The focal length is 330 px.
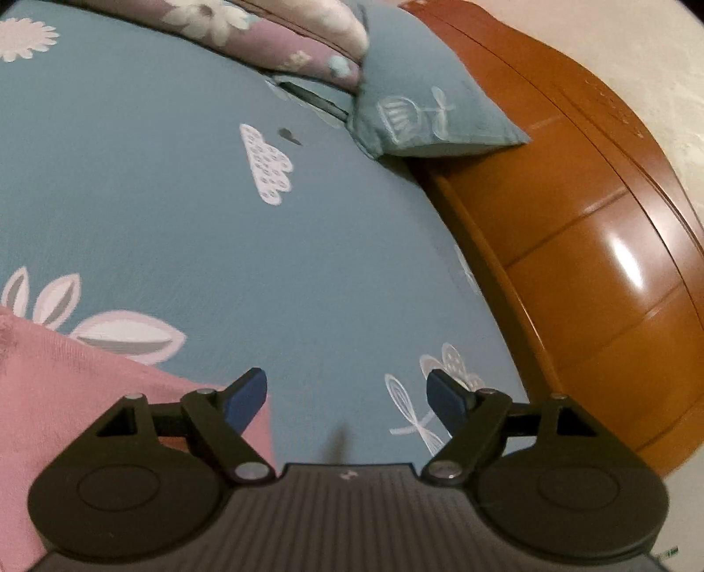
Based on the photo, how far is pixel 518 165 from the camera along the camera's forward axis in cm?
62.6

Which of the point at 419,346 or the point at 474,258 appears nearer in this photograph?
the point at 419,346

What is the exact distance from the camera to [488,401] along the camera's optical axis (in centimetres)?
9.8

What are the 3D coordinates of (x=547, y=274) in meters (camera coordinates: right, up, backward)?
(0.414, 0.048, -0.590)

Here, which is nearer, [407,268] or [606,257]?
[407,268]

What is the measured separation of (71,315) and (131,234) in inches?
2.26

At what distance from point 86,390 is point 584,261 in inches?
29.51

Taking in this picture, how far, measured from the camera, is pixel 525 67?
61.8 cm

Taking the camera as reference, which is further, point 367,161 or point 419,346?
point 367,161

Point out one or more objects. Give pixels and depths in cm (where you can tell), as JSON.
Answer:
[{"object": "headboard", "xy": [594, 264], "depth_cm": 53.2}, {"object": "bedsheet", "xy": [176, 198], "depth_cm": 17.3}, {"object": "bed", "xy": [220, 229], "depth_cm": 18.6}, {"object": "pillow", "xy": [418, 110]}]

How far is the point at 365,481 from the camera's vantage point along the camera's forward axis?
5.8 cm

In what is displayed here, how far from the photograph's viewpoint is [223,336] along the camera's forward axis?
0.155 meters

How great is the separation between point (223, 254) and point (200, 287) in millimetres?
28

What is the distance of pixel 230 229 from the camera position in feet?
0.630

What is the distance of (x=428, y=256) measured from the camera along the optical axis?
37.7 centimetres

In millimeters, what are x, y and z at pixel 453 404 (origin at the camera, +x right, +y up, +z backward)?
(41, -42, -119)

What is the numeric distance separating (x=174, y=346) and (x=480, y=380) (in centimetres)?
29.5

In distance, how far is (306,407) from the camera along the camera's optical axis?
0.168m
